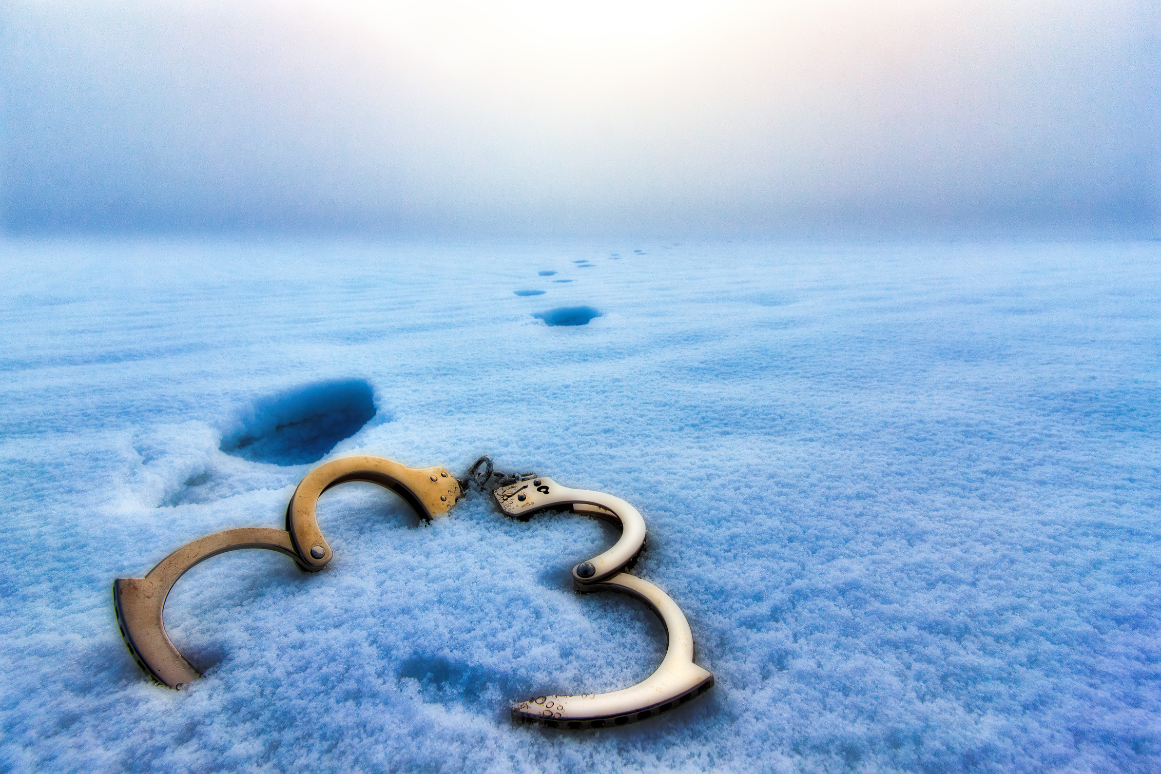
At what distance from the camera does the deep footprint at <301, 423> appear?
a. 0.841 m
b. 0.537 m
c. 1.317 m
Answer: b
